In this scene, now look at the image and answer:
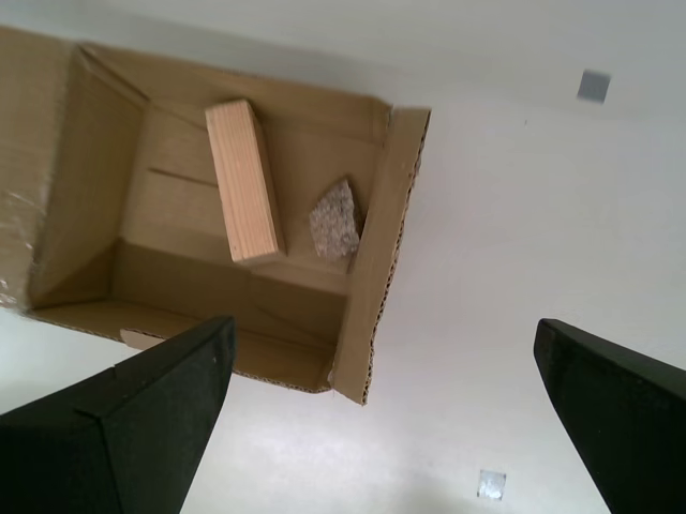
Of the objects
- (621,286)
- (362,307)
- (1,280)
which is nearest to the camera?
(362,307)

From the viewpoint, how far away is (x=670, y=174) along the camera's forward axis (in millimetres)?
371

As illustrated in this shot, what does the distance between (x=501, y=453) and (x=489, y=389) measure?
0.198ft

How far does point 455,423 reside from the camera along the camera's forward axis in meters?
0.381

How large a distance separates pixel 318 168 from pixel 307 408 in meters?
0.224

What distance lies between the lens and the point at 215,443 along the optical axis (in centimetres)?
39.4

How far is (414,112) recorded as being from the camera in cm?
22.0

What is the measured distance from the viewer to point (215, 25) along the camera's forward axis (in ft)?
1.296

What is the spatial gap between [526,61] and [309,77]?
0.664 feet

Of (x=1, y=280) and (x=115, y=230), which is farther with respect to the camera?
(x=115, y=230)

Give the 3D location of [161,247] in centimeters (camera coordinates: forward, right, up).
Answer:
(38.7, -17.7, 1.3)

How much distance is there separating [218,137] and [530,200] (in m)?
0.277

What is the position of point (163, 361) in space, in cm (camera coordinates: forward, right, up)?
(7.9, -3.6, -1.9)

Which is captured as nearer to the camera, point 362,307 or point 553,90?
point 362,307

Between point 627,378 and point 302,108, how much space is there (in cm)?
30.9

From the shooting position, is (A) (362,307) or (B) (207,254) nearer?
(A) (362,307)

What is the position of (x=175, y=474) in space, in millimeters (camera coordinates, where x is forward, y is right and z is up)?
(82, -35, -43)

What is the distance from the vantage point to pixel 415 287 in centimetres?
38.5

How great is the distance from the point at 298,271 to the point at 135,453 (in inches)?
12.31

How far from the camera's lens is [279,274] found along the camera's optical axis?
1.250 feet

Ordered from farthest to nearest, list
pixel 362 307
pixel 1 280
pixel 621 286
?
pixel 621 286, pixel 1 280, pixel 362 307

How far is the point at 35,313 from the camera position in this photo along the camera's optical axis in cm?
31.2

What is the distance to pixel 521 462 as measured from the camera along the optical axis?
377mm
